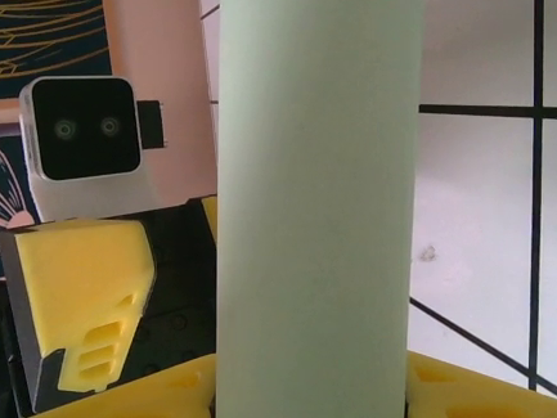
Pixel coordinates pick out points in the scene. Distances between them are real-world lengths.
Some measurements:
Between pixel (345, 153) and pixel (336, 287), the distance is 17 mm.
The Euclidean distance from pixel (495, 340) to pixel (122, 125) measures 183 mm.
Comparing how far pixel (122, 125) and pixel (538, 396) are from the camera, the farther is pixel (122, 125).
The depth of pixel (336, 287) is 66 mm.
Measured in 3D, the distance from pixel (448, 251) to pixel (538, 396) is 165 mm.
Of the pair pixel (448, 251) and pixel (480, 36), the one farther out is pixel (448, 251).
